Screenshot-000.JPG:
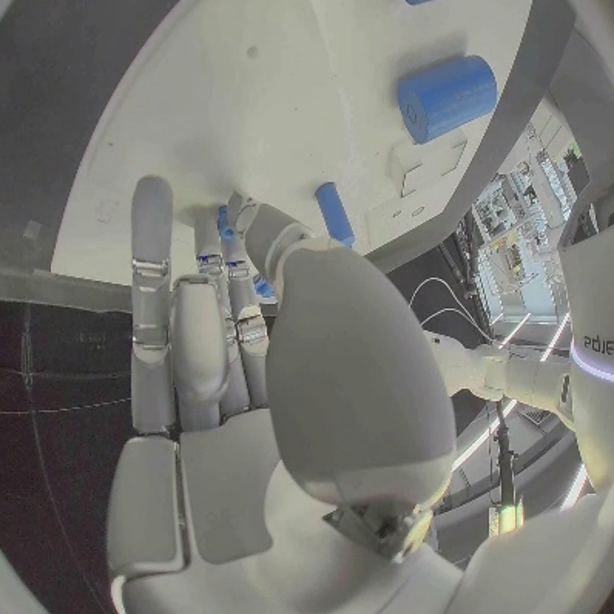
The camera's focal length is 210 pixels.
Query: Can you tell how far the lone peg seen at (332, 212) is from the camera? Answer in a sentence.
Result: The estimated depth of the lone peg seen at (332, 212) from the camera is 5.6 inches.
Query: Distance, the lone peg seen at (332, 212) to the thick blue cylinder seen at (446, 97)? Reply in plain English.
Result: Straight-line distance, the lone peg seen at (332, 212) to the thick blue cylinder seen at (446, 97): 3.8 inches.
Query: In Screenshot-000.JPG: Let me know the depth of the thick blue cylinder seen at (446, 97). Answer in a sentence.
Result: The thick blue cylinder seen at (446, 97) is at a depth of 3.1 inches.
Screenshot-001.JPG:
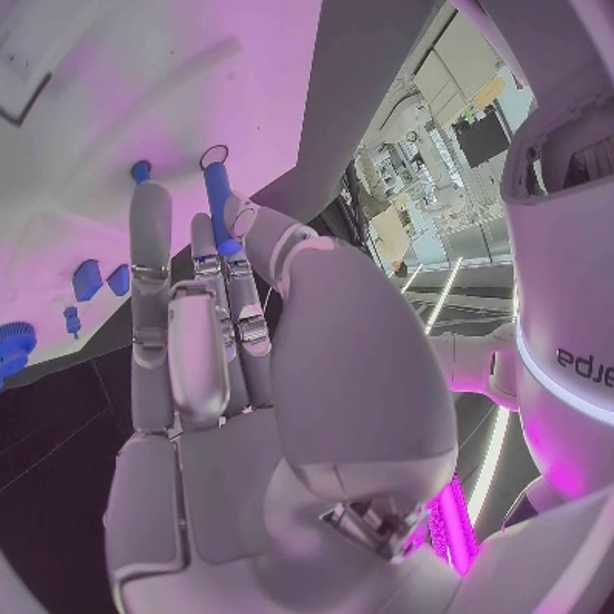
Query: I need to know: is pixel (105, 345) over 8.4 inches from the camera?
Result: yes
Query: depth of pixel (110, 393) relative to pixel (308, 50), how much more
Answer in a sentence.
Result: From the camera, pixel (110, 393) is more distant than pixel (308, 50) by 19.2 inches.
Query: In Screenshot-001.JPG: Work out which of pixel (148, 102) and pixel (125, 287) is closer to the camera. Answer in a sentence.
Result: When pixel (148, 102) and pixel (125, 287) are compared by distance to the camera, the closer is pixel (148, 102).
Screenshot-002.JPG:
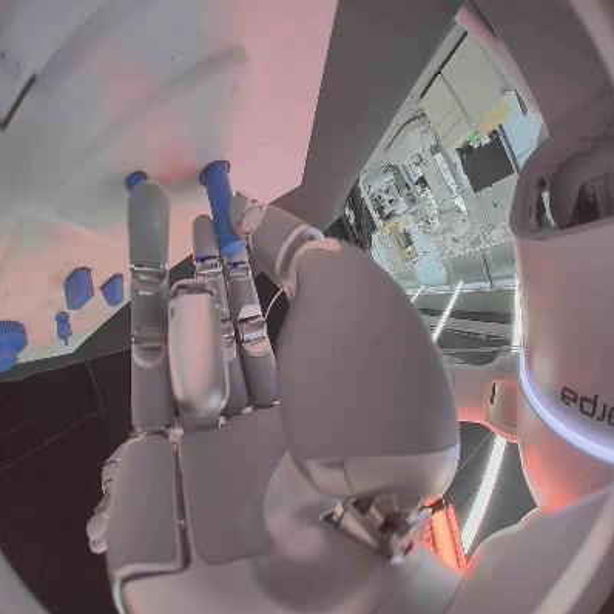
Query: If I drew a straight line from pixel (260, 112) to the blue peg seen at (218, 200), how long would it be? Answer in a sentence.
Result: The blue peg seen at (218, 200) lies at a distance from pixel (260, 112) of about 2.0 inches.
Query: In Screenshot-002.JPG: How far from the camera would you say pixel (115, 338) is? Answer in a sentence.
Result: Relative to the camera, pixel (115, 338) sits at a depth of 11.1 inches.
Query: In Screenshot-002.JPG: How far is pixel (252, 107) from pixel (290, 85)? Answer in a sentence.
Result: A string stretched from pixel (252, 107) to pixel (290, 85) would measure 1.0 inches.
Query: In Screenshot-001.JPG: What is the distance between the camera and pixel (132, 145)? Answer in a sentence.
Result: As far as I can tell, pixel (132, 145) is 2.6 inches from the camera.
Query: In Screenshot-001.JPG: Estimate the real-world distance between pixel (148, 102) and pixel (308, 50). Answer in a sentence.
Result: The segment joining pixel (148, 102) and pixel (308, 50) has a length of 3.9 inches.
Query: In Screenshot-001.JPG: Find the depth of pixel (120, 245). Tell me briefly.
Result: The picture puts pixel (120, 245) at a depth of 4.7 inches.
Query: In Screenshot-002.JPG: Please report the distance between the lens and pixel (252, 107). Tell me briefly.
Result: Pixel (252, 107) lies at roughly 3.7 inches from the camera.
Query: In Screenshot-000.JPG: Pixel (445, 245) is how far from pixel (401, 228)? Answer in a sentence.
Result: Measured point to point, pixel (401, 228) and pixel (445, 245) are 21.8 inches apart.
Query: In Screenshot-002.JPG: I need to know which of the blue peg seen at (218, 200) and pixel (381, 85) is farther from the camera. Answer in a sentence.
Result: Between pixel (381, 85) and the blue peg seen at (218, 200), the one that lies farther from the camera is pixel (381, 85).
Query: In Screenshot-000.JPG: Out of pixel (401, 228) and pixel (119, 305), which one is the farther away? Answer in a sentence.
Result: Between pixel (401, 228) and pixel (119, 305), the more distant from the lens is pixel (401, 228).
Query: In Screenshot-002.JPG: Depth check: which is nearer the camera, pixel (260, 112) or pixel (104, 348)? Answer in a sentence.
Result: In the comparison between pixel (260, 112) and pixel (104, 348), the closer to the camera is pixel (260, 112).
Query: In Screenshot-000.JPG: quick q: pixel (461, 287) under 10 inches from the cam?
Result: no
